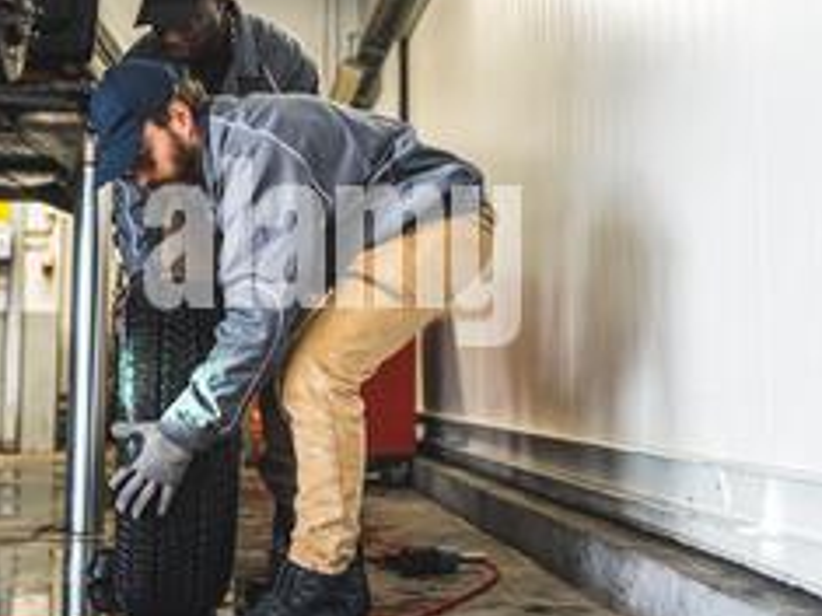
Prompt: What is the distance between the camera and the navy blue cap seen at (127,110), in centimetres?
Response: 242.2 centimetres.

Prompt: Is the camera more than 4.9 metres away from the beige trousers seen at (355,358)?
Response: No.

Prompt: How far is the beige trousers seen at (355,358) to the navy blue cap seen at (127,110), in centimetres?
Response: 67.3 centimetres.

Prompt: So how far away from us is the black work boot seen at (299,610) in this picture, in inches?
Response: 94.0 inches.

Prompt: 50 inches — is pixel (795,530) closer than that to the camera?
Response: No.

